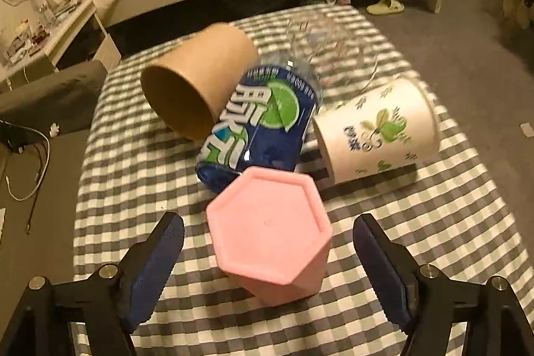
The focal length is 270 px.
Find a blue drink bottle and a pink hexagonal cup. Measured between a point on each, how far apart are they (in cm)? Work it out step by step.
Blue drink bottle: at (260, 121), depth ≈ 16.9 cm
Pink hexagonal cup: at (271, 232), depth ≈ 10.2 cm
Offset in the image plane ≈ 4.9 cm
Depth offset = 16.9 − 10.2 = 6.7 cm
Straight-line distance = √(offset in the image plane² + depth offset²) = √(4.9² + 6.7²) = 8.3 cm
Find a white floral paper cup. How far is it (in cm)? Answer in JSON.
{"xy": [379, 130], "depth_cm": 16.6}
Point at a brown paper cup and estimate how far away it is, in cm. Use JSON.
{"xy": [199, 81], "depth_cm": 19.3}
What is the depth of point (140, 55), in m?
0.363
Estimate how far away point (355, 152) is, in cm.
17.0
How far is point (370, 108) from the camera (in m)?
0.172
